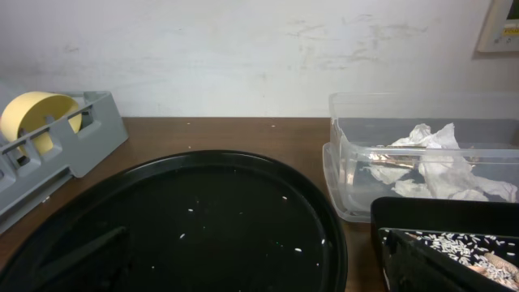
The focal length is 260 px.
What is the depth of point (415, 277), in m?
0.08
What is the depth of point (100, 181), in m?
0.40
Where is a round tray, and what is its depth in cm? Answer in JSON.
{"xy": [209, 220], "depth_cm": 33.9}
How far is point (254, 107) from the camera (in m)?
0.62
